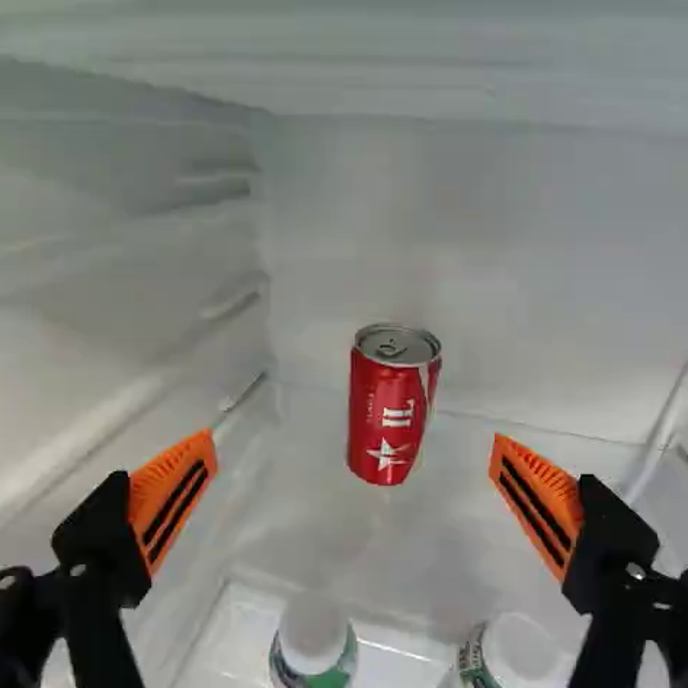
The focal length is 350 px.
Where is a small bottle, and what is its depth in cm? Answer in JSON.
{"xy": [509, 658], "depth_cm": 19.7}
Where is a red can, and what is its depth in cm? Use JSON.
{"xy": [393, 357], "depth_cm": 20.4}
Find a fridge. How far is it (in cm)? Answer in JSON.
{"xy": [150, 207], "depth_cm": 18.5}
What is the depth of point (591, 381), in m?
0.298
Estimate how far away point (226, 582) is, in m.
0.328
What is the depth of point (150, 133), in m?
0.176
